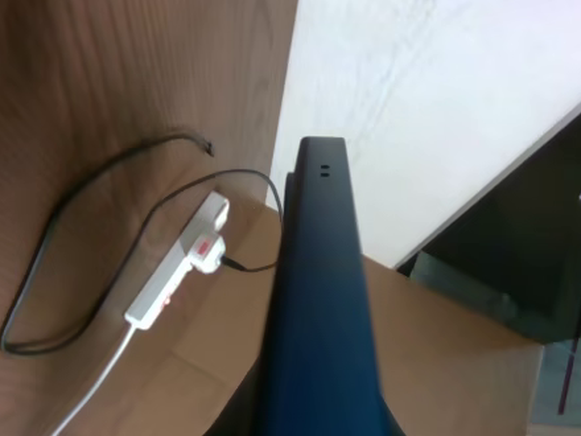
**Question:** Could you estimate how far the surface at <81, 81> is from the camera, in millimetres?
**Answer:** The camera is 263 mm from the surface at <81, 81>.

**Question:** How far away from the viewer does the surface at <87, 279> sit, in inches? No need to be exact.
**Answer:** It's about 16 in away.

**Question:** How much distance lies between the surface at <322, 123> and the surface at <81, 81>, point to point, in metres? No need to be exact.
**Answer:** Around 0.49 m, point to point.

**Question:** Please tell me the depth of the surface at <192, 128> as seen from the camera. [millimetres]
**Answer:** About 449 mm from the camera.

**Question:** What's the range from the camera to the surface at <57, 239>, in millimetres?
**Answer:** Close to 327 mm.

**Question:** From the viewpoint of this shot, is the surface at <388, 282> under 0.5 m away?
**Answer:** no

